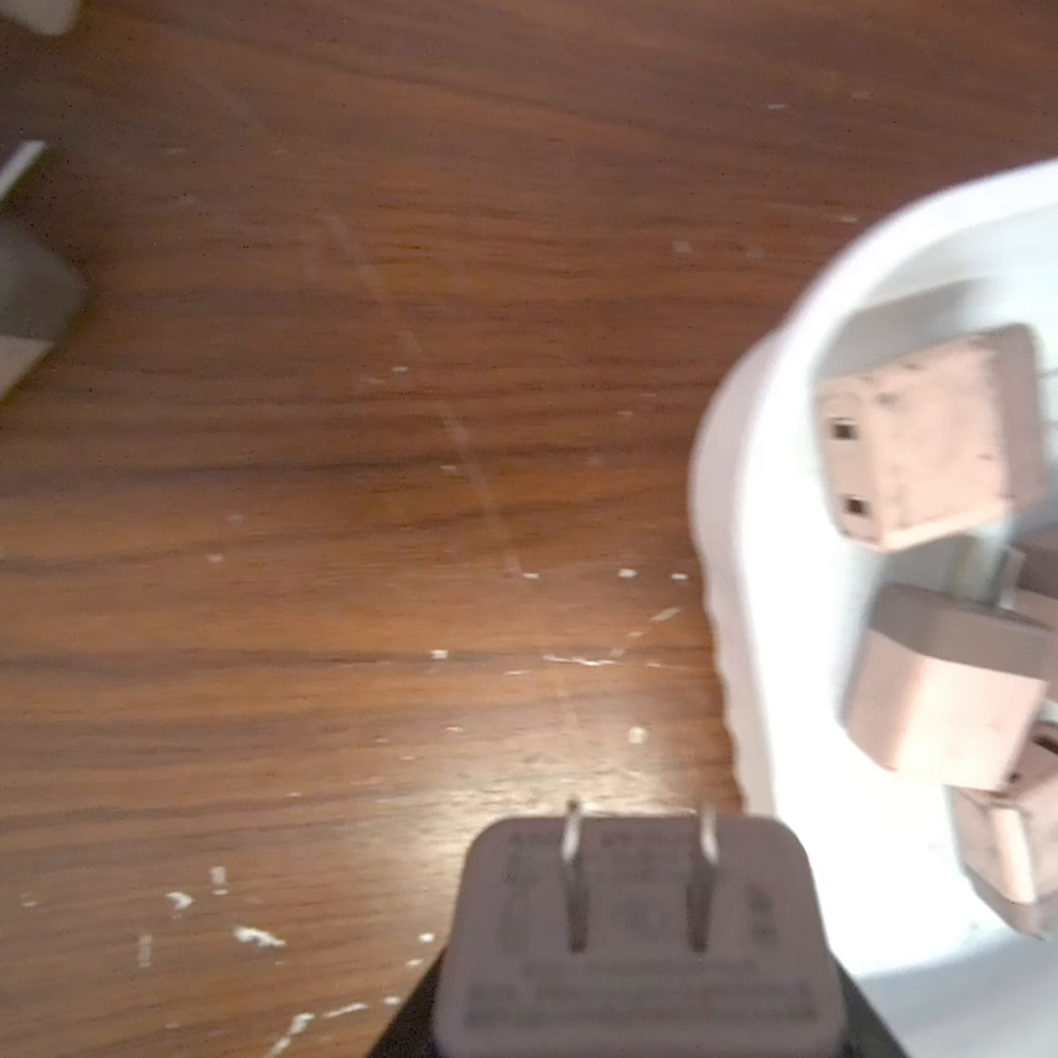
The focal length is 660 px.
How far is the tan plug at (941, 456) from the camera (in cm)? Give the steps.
Actual span ≈ 4.1 cm
Edge pixels: (914, 352), (961, 531)
Span in pixels = √((961 - 914)² + (531 - 352)²) = 185 px
Distance from the camera = focal length · actual span / span in pixels = 660 · 4.1 / 185 = 14.6 cm
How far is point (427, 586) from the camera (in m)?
0.161
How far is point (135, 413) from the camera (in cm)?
13.9
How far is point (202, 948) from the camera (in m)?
0.167
